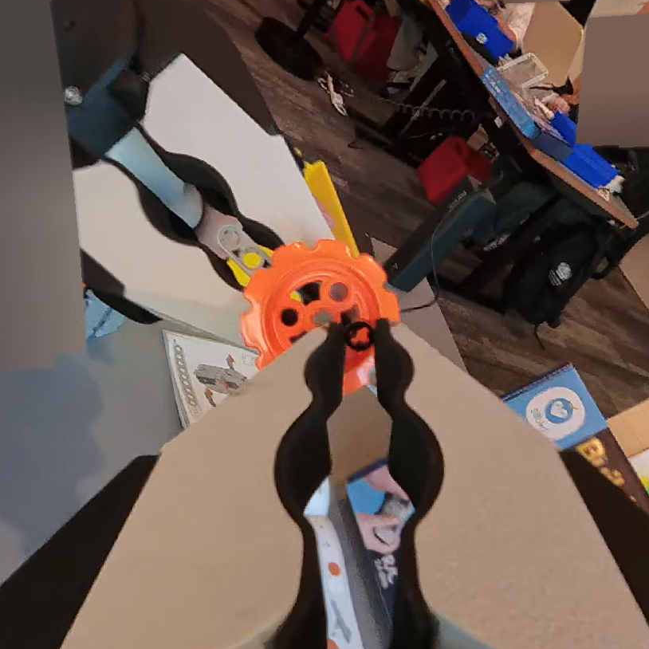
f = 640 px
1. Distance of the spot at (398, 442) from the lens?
Roughly 4.2 in
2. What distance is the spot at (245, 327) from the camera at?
Roughly 6.4 in
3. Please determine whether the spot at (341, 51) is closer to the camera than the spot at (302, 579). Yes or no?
No
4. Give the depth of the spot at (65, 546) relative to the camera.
Roughly 3.2 in
